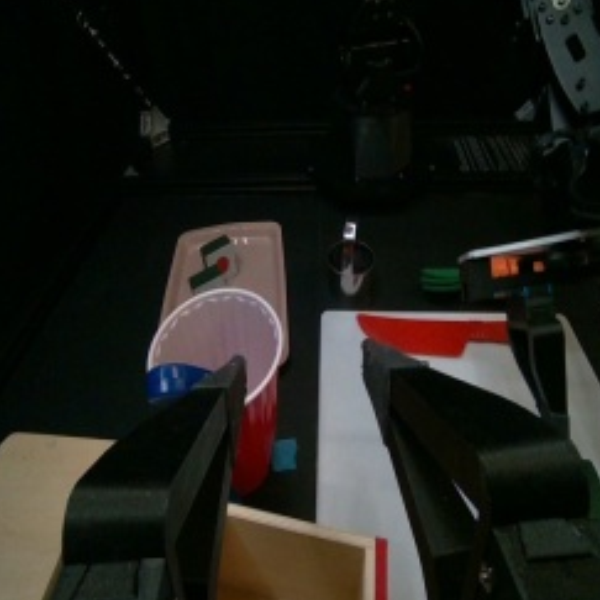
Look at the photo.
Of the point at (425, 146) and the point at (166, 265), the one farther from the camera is the point at (425, 146).
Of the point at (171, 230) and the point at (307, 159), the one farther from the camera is the point at (307, 159).
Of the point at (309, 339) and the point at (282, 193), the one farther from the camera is the point at (282, 193).
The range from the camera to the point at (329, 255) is 40.3 centimeters.
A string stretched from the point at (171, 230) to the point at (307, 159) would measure 21.7 centimeters.
